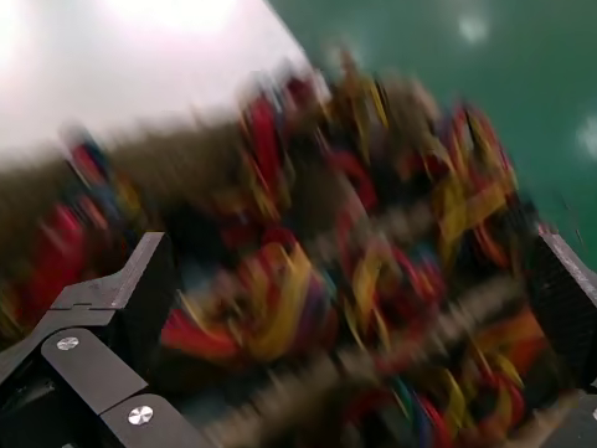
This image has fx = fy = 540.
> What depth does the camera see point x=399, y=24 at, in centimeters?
~213.0 centimeters
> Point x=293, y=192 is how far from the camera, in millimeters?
~374 millimeters
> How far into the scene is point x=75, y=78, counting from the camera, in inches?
~30.1 inches
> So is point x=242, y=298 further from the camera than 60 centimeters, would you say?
No
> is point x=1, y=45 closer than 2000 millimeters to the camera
Yes
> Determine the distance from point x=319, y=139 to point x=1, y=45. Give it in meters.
~0.639 meters
